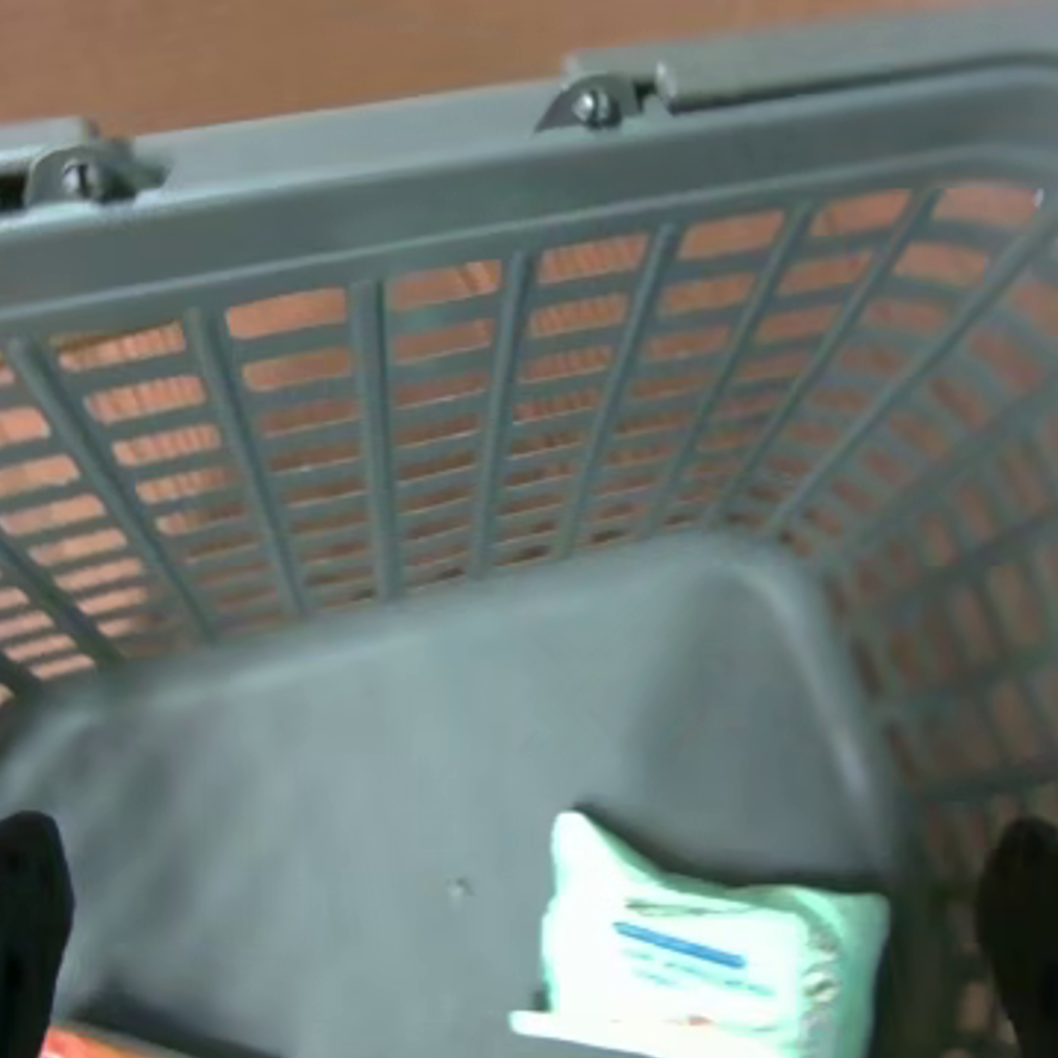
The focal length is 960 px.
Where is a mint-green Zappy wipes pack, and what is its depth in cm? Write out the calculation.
Position in the image: (699, 971)
Edge pixels: (544, 922), (872, 995)
Apparent size = sqrt((872 - 544)^2 + (995 - 922)^2) = 336 px
True size ≈ 12.3 cm
Depth = focal length * true size / apparent size = 960 * 12.3 / 336 = 35.1 cm
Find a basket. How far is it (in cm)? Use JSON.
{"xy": [929, 310], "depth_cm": 28.7}
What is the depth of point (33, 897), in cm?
9.7
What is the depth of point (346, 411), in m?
0.254
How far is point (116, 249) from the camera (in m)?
0.177
